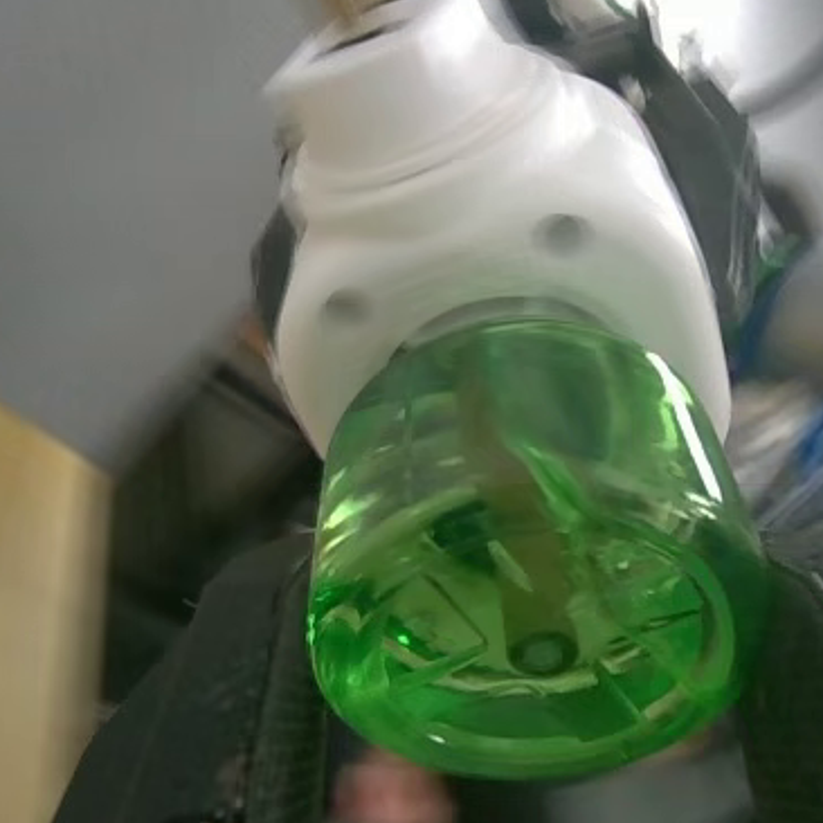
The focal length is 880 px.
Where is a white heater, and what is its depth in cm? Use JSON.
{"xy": [475, 225], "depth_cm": 9.8}
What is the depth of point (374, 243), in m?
0.101
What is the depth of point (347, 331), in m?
0.102
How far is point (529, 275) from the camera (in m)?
0.099
